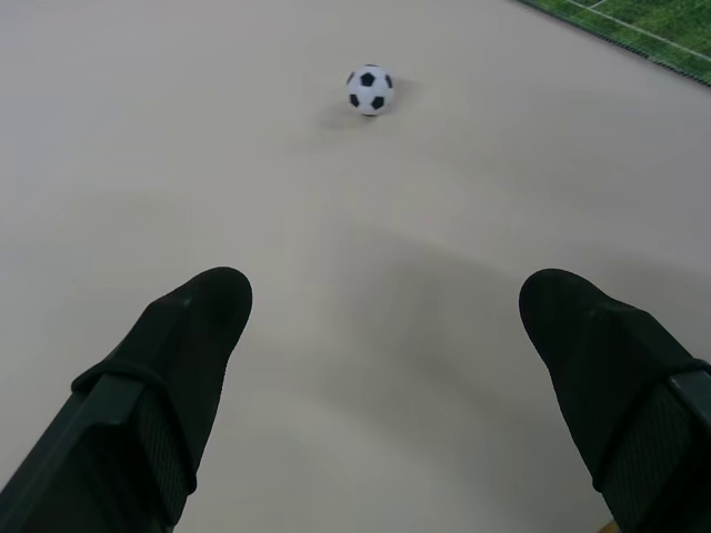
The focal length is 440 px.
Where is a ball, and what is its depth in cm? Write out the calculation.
Position in the image: (369, 90)
Endpoints: (352, 71), (387, 106)
Apparent span = √((387 − 352)² + (106 − 71)²) = 49 px
Actual span ≈ 2.4 cm
Depth = focal length × actual span ÷ apparent span = 440 × 2.4 ÷ 49 = 21.6 cm
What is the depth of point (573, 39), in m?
0.218
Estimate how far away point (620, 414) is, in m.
0.068
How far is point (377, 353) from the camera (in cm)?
13.3
